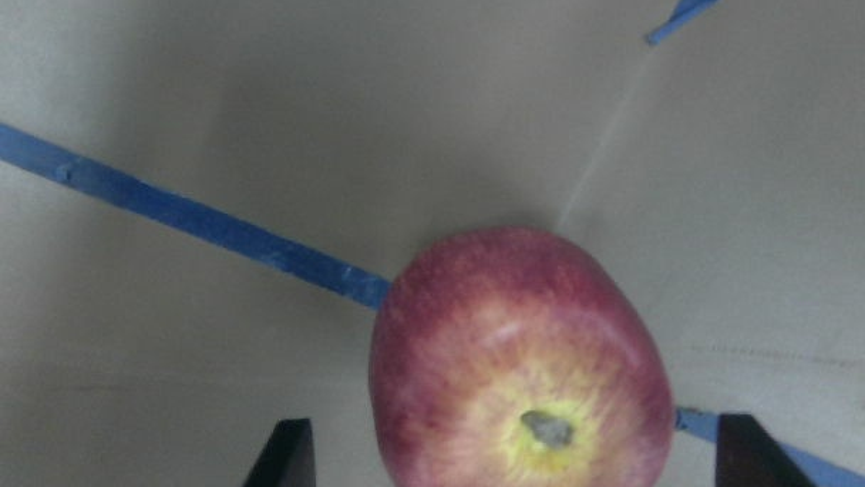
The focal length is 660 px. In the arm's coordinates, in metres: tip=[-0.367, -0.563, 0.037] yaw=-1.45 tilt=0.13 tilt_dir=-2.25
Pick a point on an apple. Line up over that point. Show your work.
Apple: pixel (519, 389)
Spot straight below the gripper: (510, 430)
Offset right in the picture: about -0.001 m
Offset up in the picture: about 0.020 m
Picture right, in the arm's axes = (cos(yaw), sin(yaw)) = (cos(-1.45), sin(-1.45)) = (0.121, -0.993)
Picture up, in the arm's axes = (-sin(yaw), cos(yaw)) = (0.993, 0.121)
Move = offset right * picture right + offset up * picture up = -0.001 * (0.121, -0.993) + 0.020 * (0.993, 0.121) = (0.020, 0.003) m
Target = tip + move = (-0.367, -0.563) + (0.020, 0.003) = (-0.347, -0.560) m
Distance to move = sqrt(0.020^2 + 0.003^2) = 0.02022 m
Lined up to begin with (within 0.02 m)? 0.02022 >= 0.02, so no
